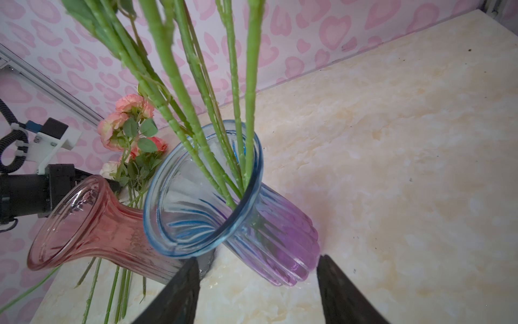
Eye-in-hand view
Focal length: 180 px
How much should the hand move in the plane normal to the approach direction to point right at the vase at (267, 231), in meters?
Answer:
Right 0.010 m; down 0.039 m
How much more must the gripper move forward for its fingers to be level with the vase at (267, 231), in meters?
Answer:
0.059 m
